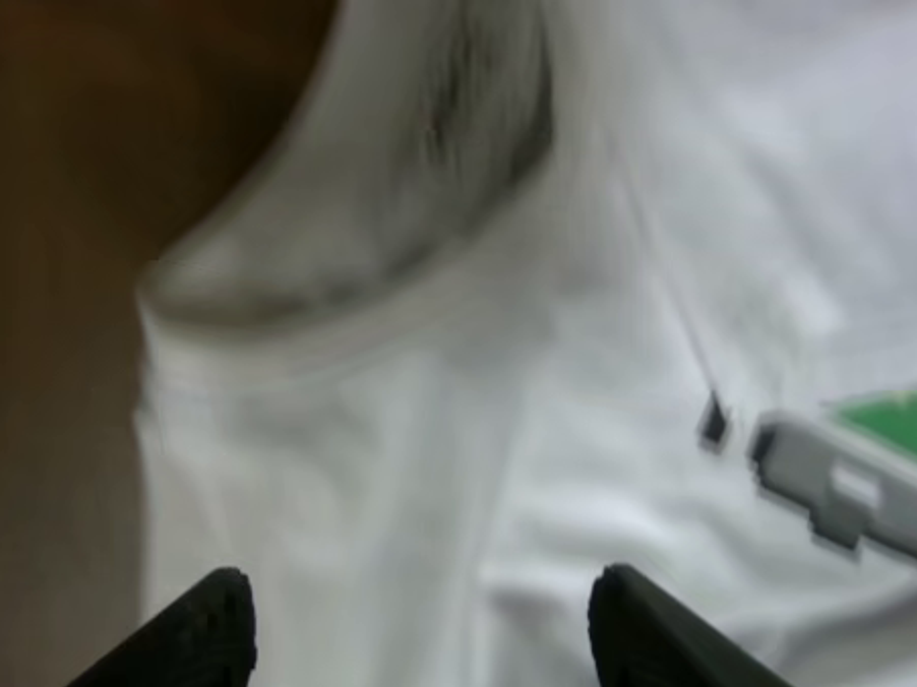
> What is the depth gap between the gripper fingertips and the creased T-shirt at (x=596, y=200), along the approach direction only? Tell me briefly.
4.4 inches along the approach axis.
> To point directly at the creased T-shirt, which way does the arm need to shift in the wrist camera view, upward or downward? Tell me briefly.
That's a move up.
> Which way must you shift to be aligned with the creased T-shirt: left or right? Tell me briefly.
From what I can see, right.
